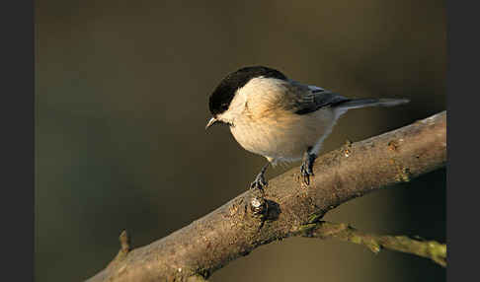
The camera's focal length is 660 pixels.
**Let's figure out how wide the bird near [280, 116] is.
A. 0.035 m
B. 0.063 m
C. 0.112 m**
B.

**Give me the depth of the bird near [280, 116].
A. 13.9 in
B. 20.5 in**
A.

